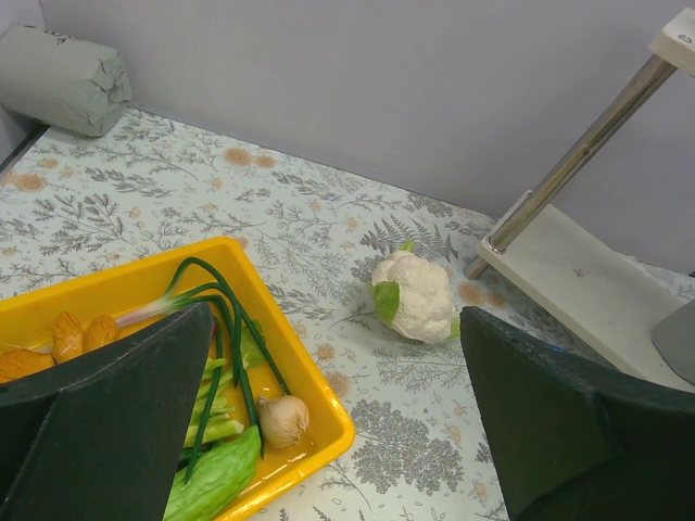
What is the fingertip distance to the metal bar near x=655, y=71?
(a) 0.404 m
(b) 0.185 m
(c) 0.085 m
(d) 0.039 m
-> a
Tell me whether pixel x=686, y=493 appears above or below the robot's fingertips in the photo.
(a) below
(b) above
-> a
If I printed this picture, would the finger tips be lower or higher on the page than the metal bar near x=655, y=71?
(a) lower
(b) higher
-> a
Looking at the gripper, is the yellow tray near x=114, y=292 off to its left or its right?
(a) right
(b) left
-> b
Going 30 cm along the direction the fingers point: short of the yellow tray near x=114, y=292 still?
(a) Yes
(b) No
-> b
